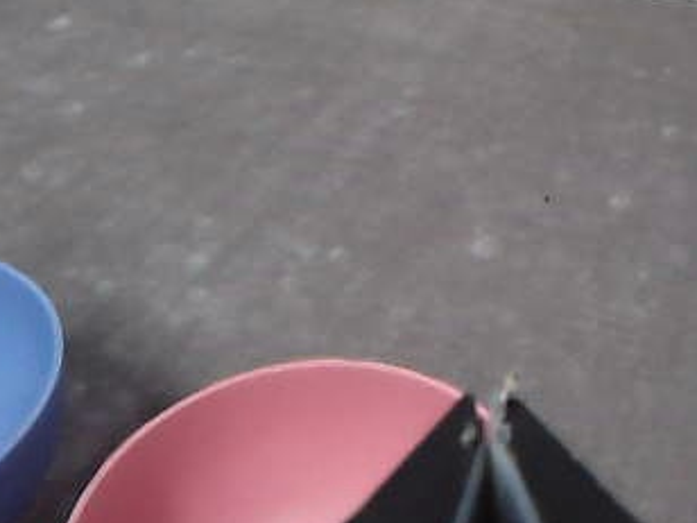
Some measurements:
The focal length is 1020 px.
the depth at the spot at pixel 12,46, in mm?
Around 706 mm.
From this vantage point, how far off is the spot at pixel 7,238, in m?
Maybe 0.552 m.
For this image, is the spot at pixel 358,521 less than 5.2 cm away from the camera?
No
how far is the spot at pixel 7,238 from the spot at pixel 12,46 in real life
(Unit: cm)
Looks like 20.7 cm.
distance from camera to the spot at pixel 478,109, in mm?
About 636 mm.
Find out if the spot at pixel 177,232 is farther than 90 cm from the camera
No
